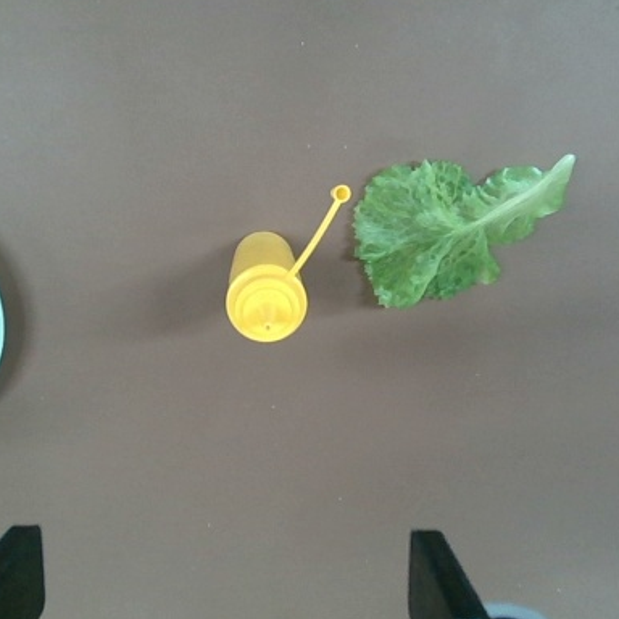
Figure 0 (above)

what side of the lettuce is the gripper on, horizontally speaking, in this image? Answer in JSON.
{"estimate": "left"}
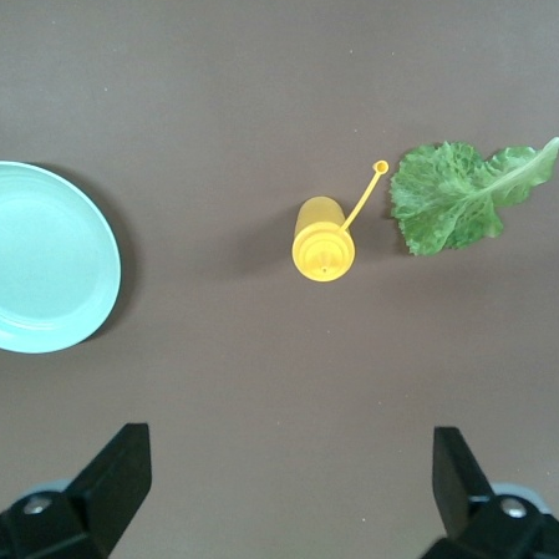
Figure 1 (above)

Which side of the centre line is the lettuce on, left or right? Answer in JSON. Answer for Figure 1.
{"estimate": "right"}
